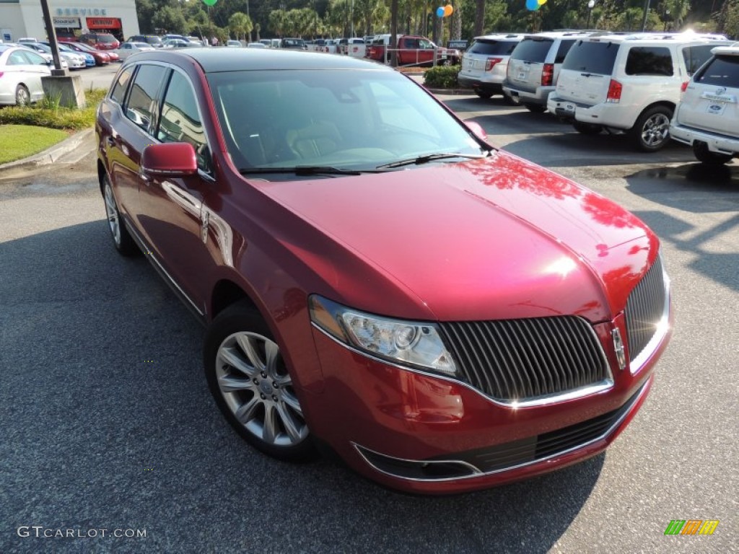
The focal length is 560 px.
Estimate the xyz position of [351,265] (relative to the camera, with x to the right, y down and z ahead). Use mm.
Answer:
(-66, -42, 2102)

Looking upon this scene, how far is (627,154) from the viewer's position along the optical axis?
10.2 m

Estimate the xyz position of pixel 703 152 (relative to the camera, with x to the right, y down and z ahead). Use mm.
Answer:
(5357, -1994, 9000)

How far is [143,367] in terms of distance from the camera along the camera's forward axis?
3.38 meters

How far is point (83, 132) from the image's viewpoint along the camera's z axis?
1100 cm

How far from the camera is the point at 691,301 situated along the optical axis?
4422 mm

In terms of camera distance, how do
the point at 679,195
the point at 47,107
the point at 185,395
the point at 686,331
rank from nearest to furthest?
the point at 185,395
the point at 686,331
the point at 679,195
the point at 47,107

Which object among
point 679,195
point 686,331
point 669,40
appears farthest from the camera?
point 669,40

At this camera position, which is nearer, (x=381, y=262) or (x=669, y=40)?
(x=381, y=262)

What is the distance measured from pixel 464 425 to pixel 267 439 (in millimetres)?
1049

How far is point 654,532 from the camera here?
230cm

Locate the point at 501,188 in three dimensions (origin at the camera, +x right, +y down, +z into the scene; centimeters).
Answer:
(69, -46, 293)

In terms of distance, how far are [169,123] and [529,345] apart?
2643mm

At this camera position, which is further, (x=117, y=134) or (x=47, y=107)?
(x=47, y=107)

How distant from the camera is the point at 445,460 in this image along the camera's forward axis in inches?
78.0

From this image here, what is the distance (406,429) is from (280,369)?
75 centimetres

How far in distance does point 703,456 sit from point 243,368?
88.6 inches

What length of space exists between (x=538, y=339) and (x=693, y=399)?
5.73ft

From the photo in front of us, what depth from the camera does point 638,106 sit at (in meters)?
9.85

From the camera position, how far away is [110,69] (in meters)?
33.9

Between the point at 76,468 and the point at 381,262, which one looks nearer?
the point at 381,262

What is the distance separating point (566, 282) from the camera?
2.13 meters

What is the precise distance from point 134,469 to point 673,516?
2.37 meters
